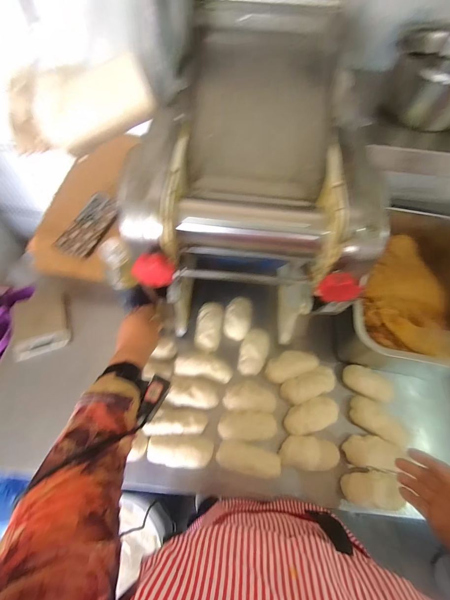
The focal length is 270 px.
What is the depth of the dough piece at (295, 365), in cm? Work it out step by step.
Edges: (266, 377), (315, 355)
Actual span ≈ 11.0 cm
Span in pixels = sqrt((315 - 266)^2 + (377 - 355)^2) = 54 px
Depth = focal length * actual span / span in pixels = 270 * 11.0 / 54 = 55.0 cm
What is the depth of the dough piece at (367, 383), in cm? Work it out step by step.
Edges: (342, 372), (393, 393)
Actual span ≈ 11.1 cm
Span in pixels = sqrt((393 - 342)^2 + (393 - 372)^2) = 55 px
Depth = focal length * actual span / span in pixels = 270 * 11.1 / 55 = 54.5 cm
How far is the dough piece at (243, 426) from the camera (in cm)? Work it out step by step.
Edges: (217, 426), (277, 426)
Actual span ≈ 11.1 cm
Span in pixels = 277 - 217 = 60 px
Depth = focal length * actual span / span in pixels = 270 * 11.1 / 60 = 50.0 cm
